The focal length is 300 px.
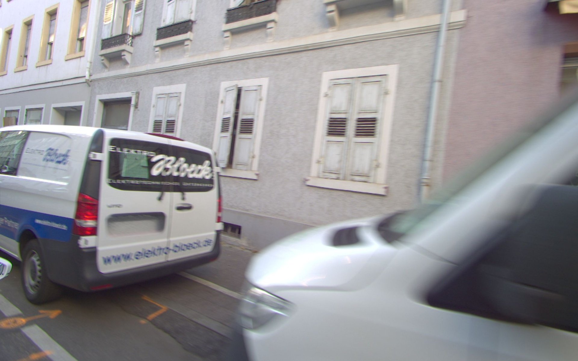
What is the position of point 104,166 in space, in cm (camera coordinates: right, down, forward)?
(-175, -20, 280)

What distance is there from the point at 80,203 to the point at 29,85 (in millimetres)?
14427

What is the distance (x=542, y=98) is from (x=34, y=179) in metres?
4.24

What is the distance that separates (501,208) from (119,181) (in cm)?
305

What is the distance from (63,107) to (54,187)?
10.5 m

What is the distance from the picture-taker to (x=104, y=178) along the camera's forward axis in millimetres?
2797

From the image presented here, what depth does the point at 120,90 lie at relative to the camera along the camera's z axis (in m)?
9.13

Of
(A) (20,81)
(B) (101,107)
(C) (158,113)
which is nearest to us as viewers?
(C) (158,113)

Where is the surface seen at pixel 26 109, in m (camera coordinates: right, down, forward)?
(-11.26, -3.24, 12.68)

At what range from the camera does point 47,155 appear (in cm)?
315

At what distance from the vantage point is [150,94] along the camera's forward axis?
835cm

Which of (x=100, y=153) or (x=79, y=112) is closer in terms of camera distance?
(x=100, y=153)

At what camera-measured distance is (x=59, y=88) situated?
11.2 m

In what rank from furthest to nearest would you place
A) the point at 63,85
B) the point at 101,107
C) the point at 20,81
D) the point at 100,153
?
1. the point at 20,81
2. the point at 63,85
3. the point at 101,107
4. the point at 100,153

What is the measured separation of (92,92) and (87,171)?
9167 mm

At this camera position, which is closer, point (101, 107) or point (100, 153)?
point (100, 153)

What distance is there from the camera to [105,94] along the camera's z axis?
9554 mm

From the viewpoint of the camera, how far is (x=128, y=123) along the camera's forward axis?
8734 mm

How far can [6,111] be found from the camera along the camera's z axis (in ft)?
45.6

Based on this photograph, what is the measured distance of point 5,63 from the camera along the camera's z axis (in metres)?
15.2

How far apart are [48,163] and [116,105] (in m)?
7.88

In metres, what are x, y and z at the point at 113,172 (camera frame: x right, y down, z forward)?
(-1.72, -0.15, 2.89)

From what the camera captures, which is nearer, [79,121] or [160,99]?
[160,99]
